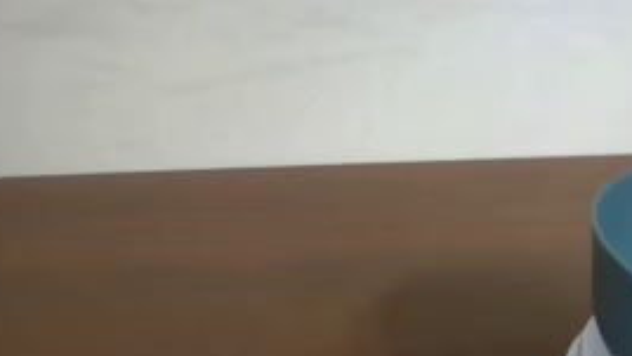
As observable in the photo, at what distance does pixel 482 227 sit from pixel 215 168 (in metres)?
0.219

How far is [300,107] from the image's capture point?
2.019ft

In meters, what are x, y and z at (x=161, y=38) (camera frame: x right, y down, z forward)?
(-0.116, -0.102, 0.580)

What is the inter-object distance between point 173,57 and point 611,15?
0.337 m

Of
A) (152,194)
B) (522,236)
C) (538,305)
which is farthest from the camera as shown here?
(152,194)

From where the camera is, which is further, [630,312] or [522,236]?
[522,236]

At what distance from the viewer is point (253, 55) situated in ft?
1.950

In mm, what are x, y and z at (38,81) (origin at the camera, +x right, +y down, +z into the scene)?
(-210, -73, 579)

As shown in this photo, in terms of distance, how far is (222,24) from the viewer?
58.3cm

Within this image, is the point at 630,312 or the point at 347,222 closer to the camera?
the point at 630,312

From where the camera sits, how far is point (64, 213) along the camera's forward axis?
546 millimetres

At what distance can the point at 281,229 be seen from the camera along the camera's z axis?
53.0cm

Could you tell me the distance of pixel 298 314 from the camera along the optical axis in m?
0.435

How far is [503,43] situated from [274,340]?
1.066 feet

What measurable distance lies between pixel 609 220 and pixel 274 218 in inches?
10.23

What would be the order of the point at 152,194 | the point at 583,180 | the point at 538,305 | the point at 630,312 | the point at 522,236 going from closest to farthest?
1. the point at 630,312
2. the point at 538,305
3. the point at 522,236
4. the point at 152,194
5. the point at 583,180

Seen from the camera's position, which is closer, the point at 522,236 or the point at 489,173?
the point at 522,236

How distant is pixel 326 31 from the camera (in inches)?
23.41

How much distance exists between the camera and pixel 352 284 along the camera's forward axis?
1.531 ft

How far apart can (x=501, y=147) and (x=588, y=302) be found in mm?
220

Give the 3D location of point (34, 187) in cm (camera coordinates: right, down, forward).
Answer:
(-22.0, 0.7, 58.8)

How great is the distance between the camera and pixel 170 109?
602 millimetres

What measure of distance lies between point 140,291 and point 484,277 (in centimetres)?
21.2
